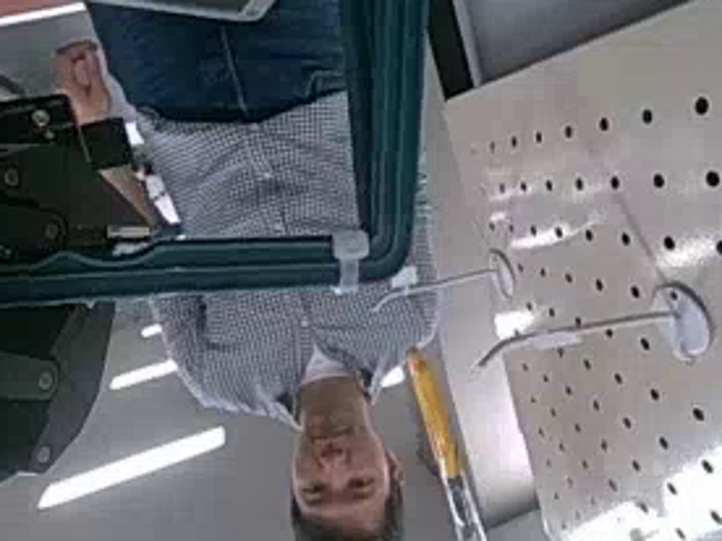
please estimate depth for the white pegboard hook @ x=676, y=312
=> 26.1 centimetres
